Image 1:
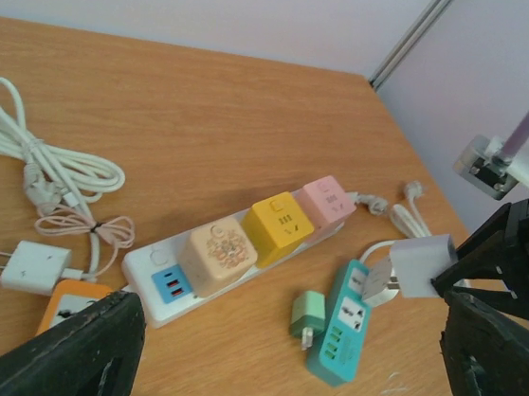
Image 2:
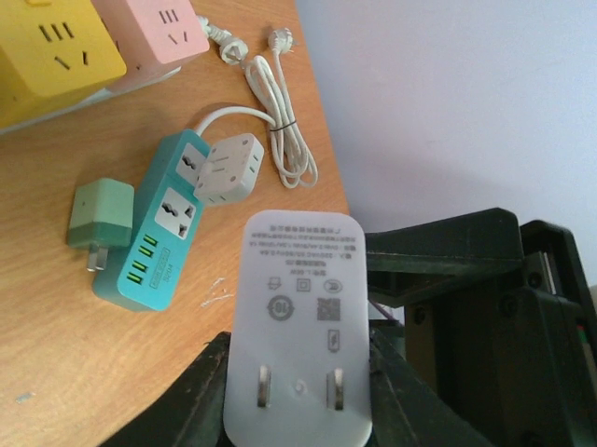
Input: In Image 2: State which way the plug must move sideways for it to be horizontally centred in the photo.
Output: Right.
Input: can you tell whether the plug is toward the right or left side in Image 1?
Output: Left.
